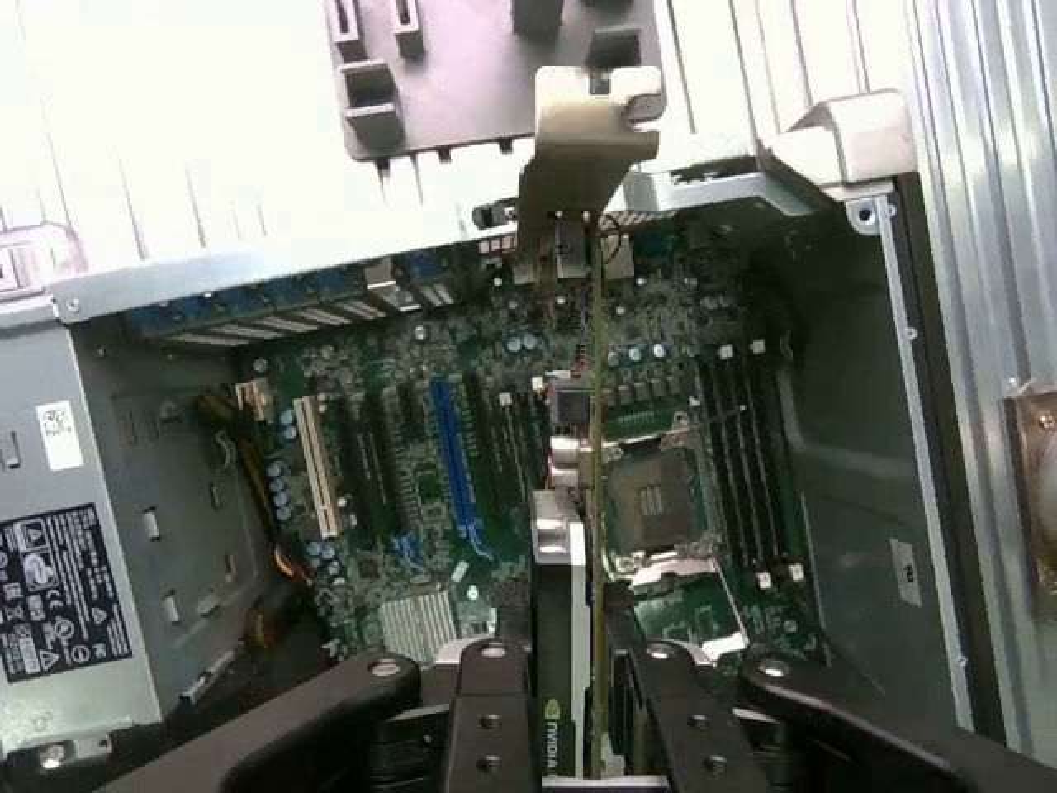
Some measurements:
Tell which is farther away: the motherboard near (413,428) or the silver bracket near (849,147). Format: JSON
=> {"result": "motherboard"}
the silver bracket near (849,147), width
Answer in centimeters. Format: JSON
=> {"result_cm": 4.1}
The motherboard near (413,428) from the silver bracket near (849,147), distance, in centimeters? Format: JSON
=> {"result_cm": 27.1}
Quick question, how long is the silver bracket near (849,147), in centimeters? Format: JSON
=> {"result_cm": 5.8}
